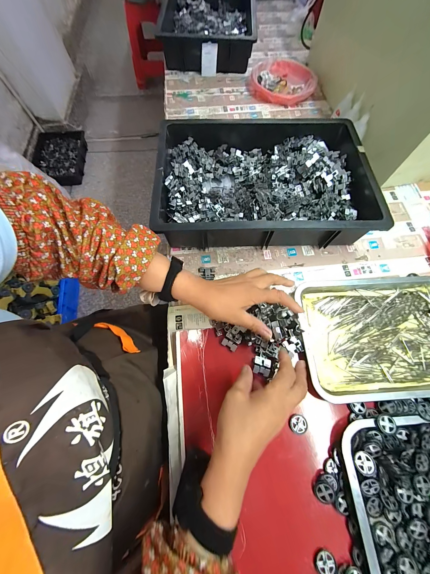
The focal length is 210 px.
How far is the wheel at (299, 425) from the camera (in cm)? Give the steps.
Opposite edges: (298, 414), (298, 435)
True size: about 3.4 cm
Size in the image = 435 - 414 = 21 px
Depth = focal length * true size / size in the image = 210 * 3.4 / 21 = 34.0 cm
